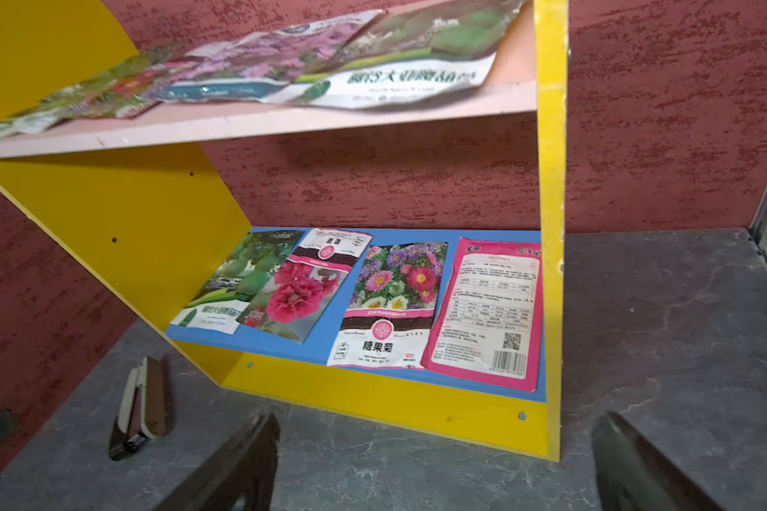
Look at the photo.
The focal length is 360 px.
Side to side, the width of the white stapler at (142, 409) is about 82 millimeters.
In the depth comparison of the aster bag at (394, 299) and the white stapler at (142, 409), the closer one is the aster bag.
